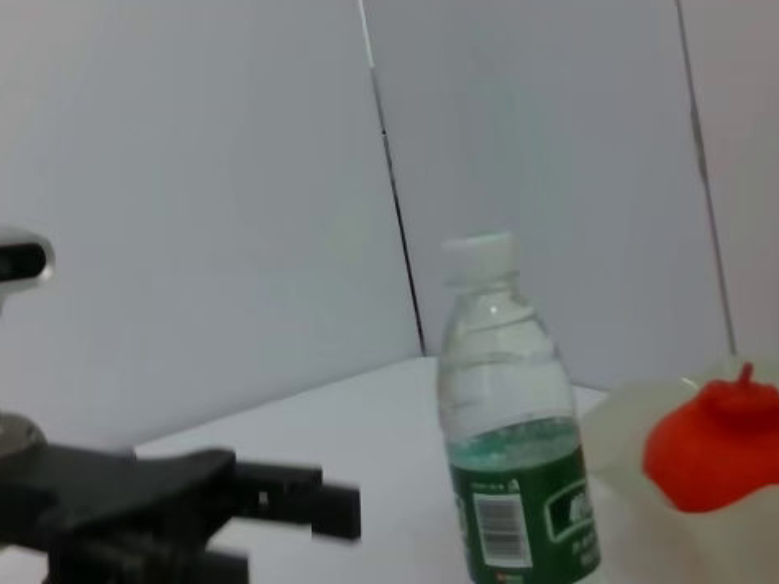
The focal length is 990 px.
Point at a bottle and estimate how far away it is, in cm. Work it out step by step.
Location: (505, 396)
Edges: (441, 426), (575, 403)
Span in pixels = √((575 - 441)² + (426 - 403)²) = 136 px
Physical span ≈ 5.9 cm
Depth = focal length · physical span / span in pixels = 990 · 5.9 / 136 = 42.9 cm
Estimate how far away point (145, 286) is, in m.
0.88
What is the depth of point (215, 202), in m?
0.91
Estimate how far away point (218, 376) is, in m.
0.91
